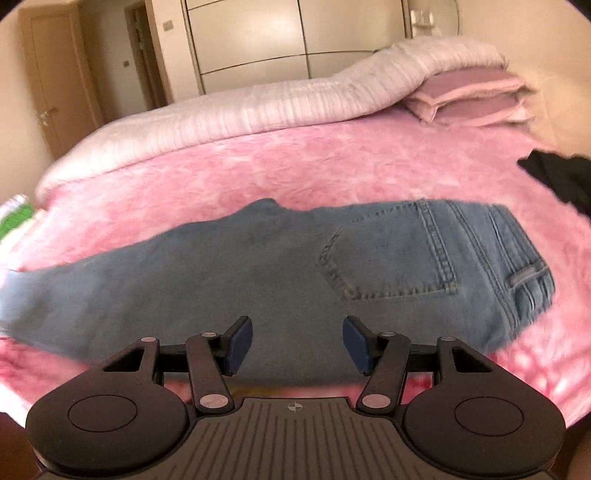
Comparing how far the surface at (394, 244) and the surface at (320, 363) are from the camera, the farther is the surface at (394, 244).
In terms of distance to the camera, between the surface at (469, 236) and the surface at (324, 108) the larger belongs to the surface at (324, 108).
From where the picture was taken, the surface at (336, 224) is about 326 millimeters away.
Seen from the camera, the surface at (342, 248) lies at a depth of 292 millimeters.
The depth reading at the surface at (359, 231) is 300 millimeters.
